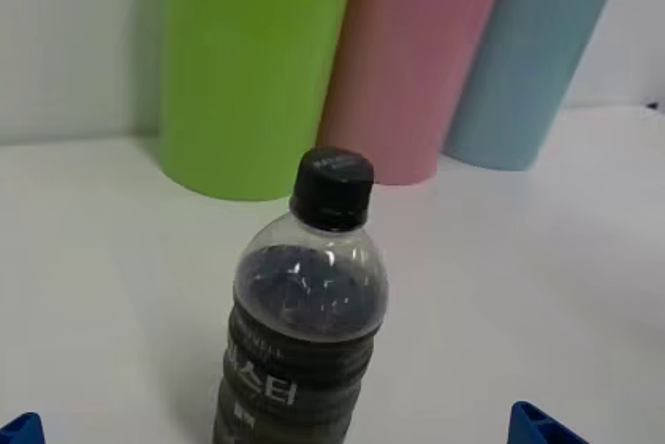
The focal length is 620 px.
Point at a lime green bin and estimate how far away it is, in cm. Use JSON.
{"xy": [252, 30], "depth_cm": 48.8}
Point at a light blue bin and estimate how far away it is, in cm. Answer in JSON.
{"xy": [542, 16], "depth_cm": 62.3}
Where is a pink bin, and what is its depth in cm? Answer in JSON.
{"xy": [412, 22], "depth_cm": 55.5}
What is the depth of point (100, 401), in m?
0.36
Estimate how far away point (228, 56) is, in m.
0.50
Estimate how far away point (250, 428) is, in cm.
29.3
